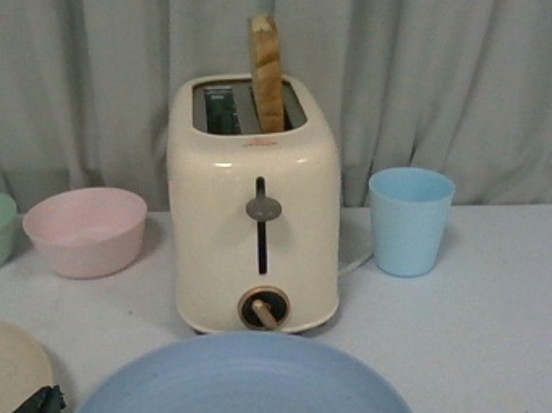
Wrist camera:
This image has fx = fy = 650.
Tip to tip, the light-blue cup measures about 0.109 meters.
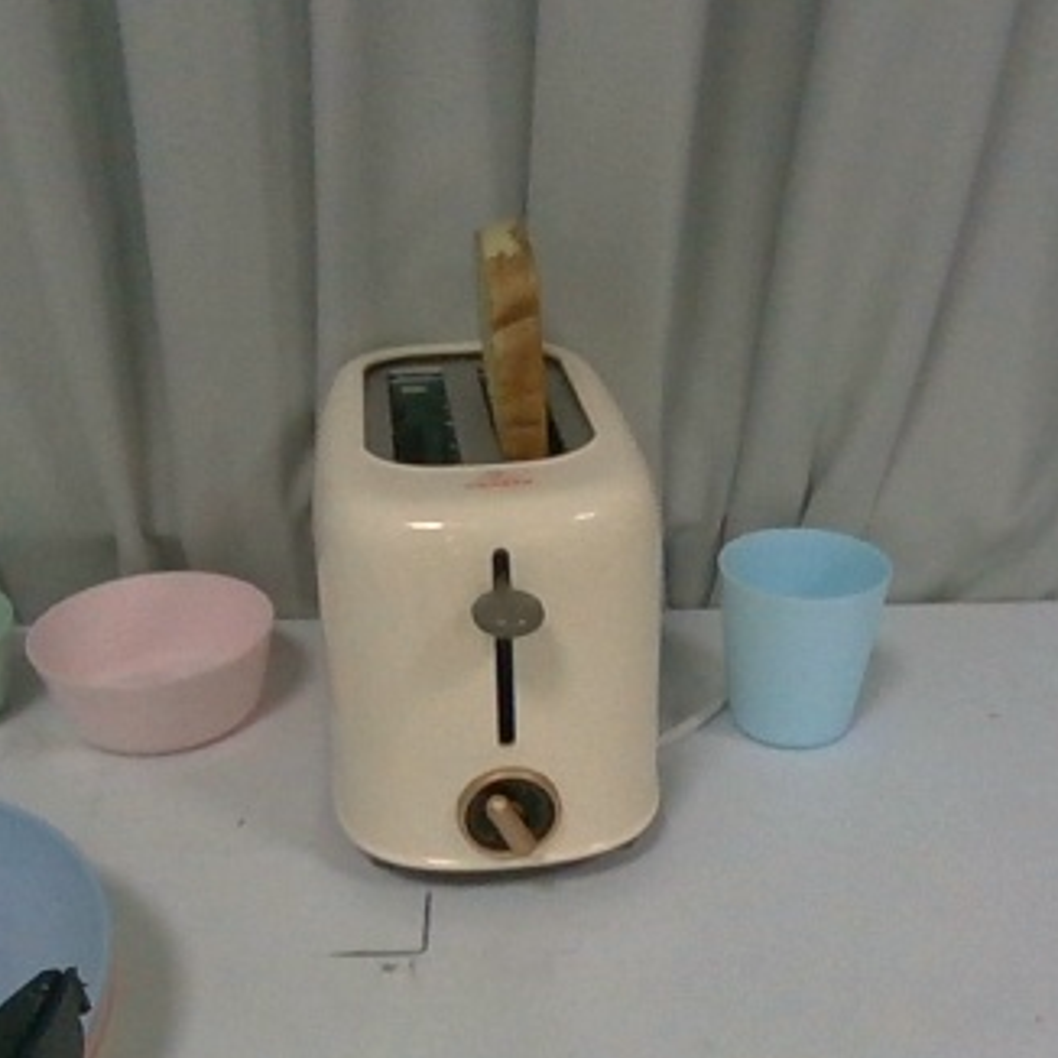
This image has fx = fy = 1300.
Tip to tip, the cream toaster measures about 0.190 meters.
